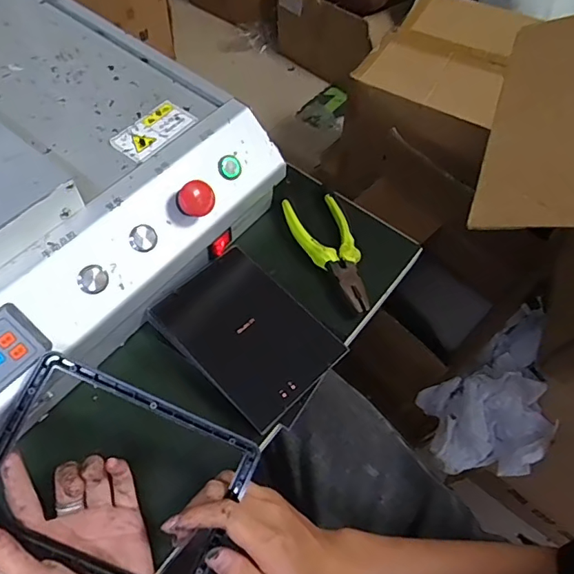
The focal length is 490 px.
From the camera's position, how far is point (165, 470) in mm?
392

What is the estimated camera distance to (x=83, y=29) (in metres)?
0.483

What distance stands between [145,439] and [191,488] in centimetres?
5.7

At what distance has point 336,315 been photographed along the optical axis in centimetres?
46.7

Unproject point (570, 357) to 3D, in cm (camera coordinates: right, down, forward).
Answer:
(31.6, 7.8, 55.0)

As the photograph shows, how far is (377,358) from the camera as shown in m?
0.794

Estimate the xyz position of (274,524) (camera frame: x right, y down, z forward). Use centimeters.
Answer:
(-0.9, 16.7, 35.0)

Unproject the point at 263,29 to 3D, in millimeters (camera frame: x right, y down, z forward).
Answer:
(-93, -1012, 1885)

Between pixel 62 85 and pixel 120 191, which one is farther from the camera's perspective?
pixel 62 85

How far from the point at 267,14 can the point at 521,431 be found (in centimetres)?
180.1

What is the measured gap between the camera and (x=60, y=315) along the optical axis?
13.76 inches

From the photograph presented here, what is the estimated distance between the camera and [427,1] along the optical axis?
1.127 metres

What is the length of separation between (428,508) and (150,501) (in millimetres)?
265

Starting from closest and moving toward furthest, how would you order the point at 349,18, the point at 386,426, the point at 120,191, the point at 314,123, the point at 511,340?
the point at 120,191, the point at 386,426, the point at 511,340, the point at 349,18, the point at 314,123

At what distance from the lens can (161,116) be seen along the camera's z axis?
42.2 centimetres

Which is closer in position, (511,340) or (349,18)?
(511,340)

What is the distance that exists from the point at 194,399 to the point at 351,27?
1.468m

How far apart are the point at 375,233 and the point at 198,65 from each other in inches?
69.66

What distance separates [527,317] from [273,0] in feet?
5.262

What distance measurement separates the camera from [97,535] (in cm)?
34.4

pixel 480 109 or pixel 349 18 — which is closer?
pixel 480 109

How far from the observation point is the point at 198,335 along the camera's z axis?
0.508 meters

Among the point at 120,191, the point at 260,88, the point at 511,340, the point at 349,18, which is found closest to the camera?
the point at 120,191
